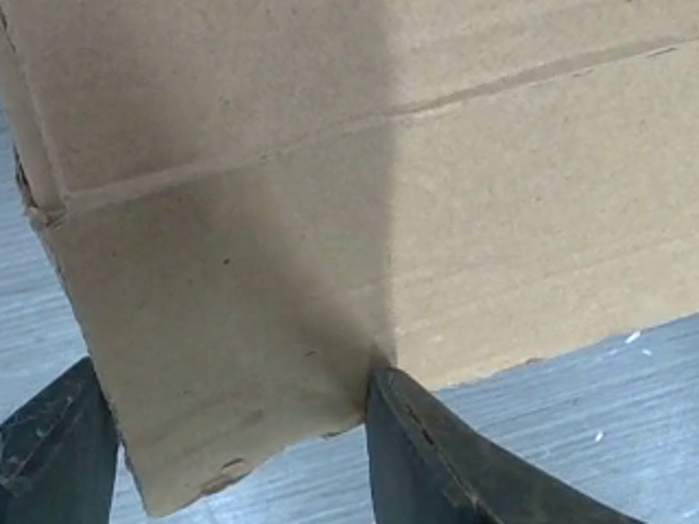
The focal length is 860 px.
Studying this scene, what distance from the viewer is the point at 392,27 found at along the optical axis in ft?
0.379

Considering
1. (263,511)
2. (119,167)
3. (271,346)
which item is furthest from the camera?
(263,511)

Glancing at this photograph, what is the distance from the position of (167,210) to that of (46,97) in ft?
0.072

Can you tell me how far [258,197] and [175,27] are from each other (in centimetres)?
2.6

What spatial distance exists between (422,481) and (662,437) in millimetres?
231

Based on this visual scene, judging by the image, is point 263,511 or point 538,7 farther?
point 263,511

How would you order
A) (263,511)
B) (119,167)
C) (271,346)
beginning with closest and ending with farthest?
(119,167), (271,346), (263,511)

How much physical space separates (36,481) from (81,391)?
0.033m

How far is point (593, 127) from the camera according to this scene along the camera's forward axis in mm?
136

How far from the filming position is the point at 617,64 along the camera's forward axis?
0.432 feet

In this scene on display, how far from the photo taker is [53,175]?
4.16 inches

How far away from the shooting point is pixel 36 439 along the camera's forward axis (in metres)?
0.099

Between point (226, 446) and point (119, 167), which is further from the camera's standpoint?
point (226, 446)

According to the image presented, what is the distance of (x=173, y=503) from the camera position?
14.2cm

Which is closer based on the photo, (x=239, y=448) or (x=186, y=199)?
(x=186, y=199)

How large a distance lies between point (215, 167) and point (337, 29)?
0.95 inches

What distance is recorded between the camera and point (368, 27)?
11.4cm

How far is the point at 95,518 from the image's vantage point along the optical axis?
0.399 ft

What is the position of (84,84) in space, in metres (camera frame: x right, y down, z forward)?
(-0.033, -0.022, 0.103)

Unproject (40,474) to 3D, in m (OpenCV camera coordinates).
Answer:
(-0.034, 0.023, 0.090)

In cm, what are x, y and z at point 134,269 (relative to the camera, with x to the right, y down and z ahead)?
(-3.0, 0.1, 11.6)

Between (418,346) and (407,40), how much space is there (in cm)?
5.2

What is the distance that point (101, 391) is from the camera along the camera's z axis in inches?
4.94
